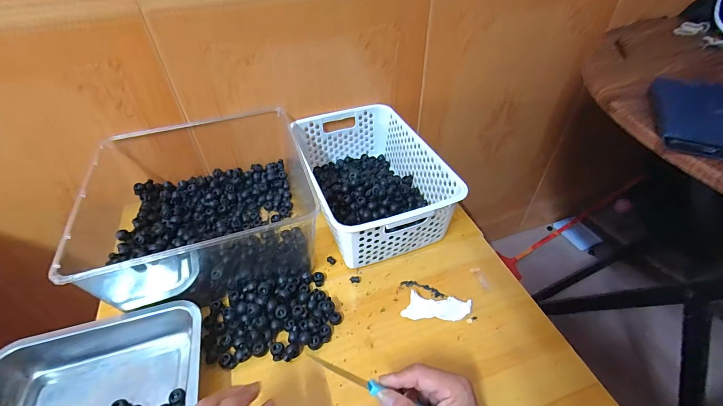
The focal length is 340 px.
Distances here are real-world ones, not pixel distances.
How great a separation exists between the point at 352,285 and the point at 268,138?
32.8 cm

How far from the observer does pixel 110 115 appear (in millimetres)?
551

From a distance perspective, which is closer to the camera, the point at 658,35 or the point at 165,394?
the point at 165,394

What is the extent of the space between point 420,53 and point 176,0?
1.354 feet

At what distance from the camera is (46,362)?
17.28 inches

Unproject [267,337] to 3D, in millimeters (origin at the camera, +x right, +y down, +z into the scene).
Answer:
(-122, 176, 443)

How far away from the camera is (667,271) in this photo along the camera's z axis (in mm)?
1157

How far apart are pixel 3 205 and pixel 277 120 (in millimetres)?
503

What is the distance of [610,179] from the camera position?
1062 mm

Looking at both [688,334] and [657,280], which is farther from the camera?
[657,280]

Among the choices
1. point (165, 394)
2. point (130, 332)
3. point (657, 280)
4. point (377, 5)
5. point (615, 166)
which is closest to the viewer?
point (165, 394)

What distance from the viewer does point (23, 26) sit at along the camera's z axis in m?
0.454

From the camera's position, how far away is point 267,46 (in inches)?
22.09

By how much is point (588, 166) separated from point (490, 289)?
0.881 m

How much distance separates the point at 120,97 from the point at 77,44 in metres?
0.084

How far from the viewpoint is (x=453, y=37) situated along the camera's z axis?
0.658m

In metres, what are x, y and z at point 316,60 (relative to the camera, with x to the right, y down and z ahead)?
(-0.079, -0.251, 0.599)

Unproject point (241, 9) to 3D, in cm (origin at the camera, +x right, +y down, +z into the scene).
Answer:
(-18.5, -29.9, 52.6)

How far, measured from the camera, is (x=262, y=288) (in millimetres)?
477

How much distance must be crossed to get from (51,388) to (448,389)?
1.569 ft

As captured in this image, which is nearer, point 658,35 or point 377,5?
point 377,5

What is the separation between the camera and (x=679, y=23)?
63.8cm

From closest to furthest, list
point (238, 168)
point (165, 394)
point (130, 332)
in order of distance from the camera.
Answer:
point (165, 394), point (130, 332), point (238, 168)
